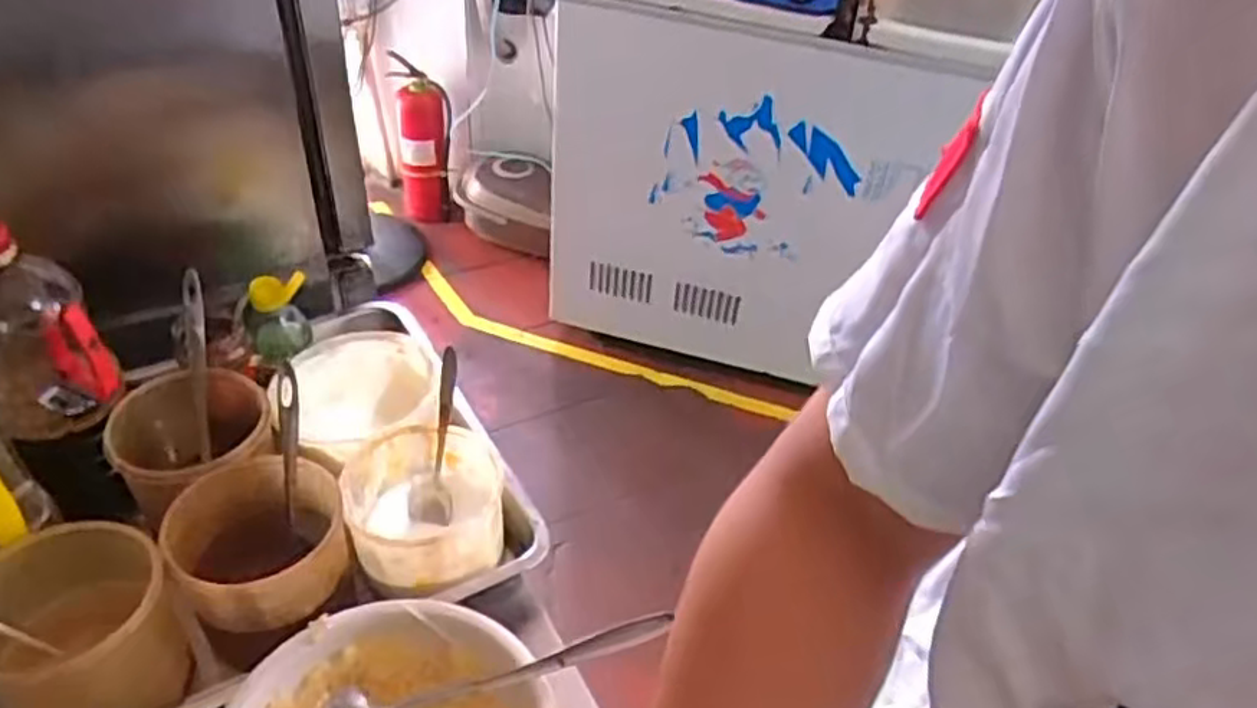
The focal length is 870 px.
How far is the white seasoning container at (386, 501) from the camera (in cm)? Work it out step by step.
Edges: (420, 426), (420, 596)
True span ~ 14.7 cm
Span in the image = 596 - 426 = 170 px
Distance from the camera = focal length * true span / span in the image = 870 * 14.7 / 170 = 75.2 cm
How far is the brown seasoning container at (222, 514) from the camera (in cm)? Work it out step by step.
Edges: (158, 544), (347, 544)
True span ~ 15.0 cm
Span in the image = 347 - 158 = 189 px
Distance from the camera = focal length * true span / span in the image = 870 * 15.0 / 189 = 69.0 cm
